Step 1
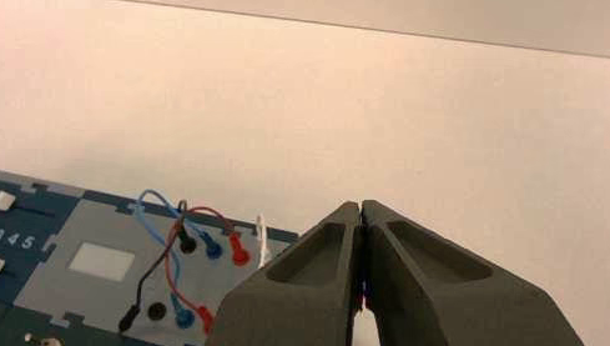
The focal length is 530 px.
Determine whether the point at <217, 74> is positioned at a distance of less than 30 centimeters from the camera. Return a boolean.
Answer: false
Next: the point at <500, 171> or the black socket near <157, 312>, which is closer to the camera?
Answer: black socket near <157, 312>
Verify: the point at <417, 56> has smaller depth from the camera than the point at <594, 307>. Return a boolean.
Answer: false
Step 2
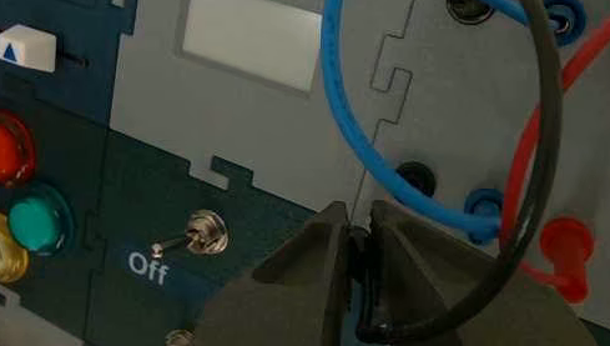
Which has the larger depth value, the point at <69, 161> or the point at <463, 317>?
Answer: point at <69, 161>
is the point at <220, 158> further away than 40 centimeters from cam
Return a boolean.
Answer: false
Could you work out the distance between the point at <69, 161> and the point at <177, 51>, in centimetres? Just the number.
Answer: 7.0
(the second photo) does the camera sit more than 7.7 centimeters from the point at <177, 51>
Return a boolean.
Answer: true
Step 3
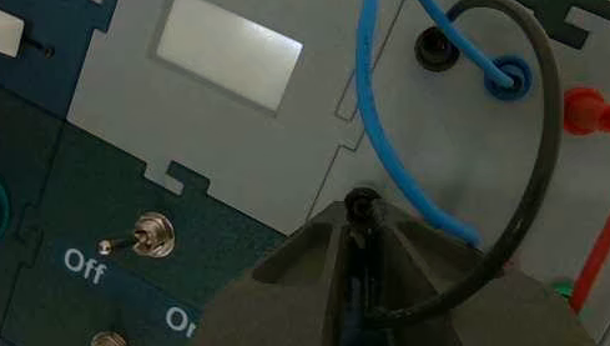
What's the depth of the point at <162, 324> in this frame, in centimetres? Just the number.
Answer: 20.6
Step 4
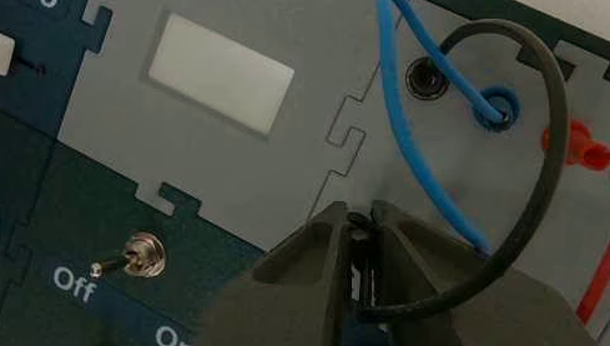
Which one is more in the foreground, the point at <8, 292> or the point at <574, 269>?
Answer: point at <574, 269>
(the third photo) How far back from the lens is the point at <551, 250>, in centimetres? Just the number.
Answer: 16.1
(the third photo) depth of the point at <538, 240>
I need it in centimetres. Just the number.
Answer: 16.2
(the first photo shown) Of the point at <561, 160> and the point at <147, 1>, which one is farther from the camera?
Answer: point at <147, 1>
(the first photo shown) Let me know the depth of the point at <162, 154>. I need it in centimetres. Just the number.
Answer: 60.6
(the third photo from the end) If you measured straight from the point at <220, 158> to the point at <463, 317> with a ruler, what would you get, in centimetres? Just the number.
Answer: 12.6
